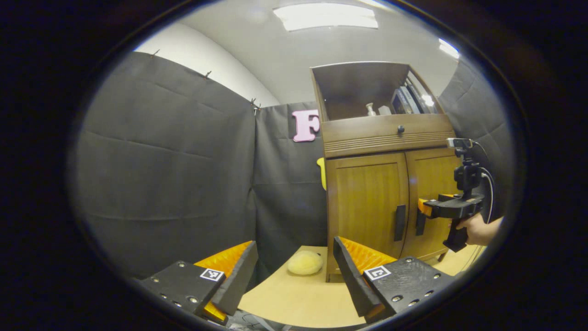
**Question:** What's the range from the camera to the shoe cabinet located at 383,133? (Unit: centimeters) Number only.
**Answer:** 45

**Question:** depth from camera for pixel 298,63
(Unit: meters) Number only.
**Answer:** 1.63

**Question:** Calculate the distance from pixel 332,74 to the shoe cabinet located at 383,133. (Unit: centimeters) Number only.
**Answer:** 55

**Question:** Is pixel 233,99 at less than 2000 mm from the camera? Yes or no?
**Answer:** Yes.

